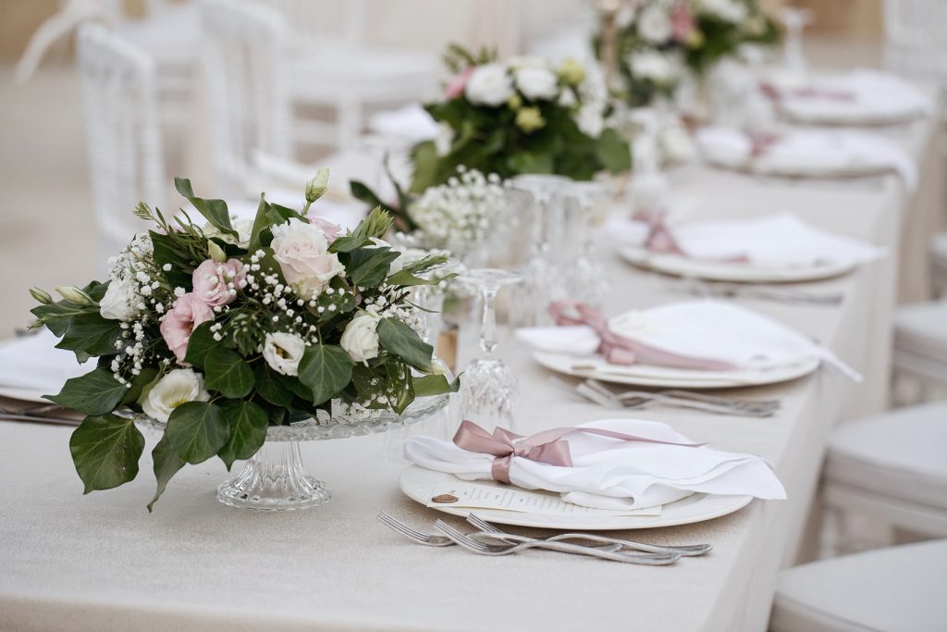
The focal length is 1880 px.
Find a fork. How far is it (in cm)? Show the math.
Location: (603, 540)
Edges: (467, 521), (707, 551)
Apparent span = √((707 - 467)² + (551 - 521)²) = 242 px
Physical span ≈ 18.4 cm
Depth = focal length × physical span / apparent span = 1880 × 18.4 / 242 = 142.9 cm
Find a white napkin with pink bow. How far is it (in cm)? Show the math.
Location: (615, 467)
Edges: (404, 456), (777, 478)
Apparent span = √((777 - 404)² + (478 - 456)²) = 374 px
Physical span ≈ 29.8 cm
Depth = focal length × physical span / apparent span = 1880 × 29.8 / 374 = 149.8 cm
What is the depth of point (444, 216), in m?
1.932
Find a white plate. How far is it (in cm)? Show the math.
Location: (670, 514)
Edges: (403, 490), (742, 508)
Apparent span = √((742 - 403)² + (508 - 490)²) = 339 px
Physical span ≈ 26.3 cm
Depth = focal length × physical span / apparent span = 1880 × 26.3 / 339 = 145.9 cm
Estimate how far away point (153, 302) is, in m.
1.439
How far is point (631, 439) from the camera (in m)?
1.564
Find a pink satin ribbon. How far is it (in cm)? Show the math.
Location: (534, 444)
Edges: (458, 446), (702, 444)
Apparent span = √((702 - 458)² + (446 - 444)²) = 244 px
Physical span ≈ 19.7 cm
Depth = focal length × physical span / apparent span = 1880 × 19.7 / 244 = 151.8 cm
